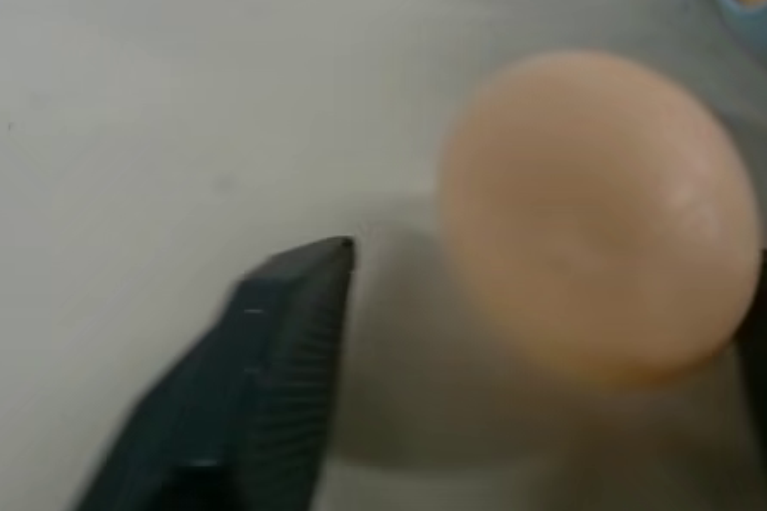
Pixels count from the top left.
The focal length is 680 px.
* **the loose egg @ <604, 210> span across:** 3.9 centimetres
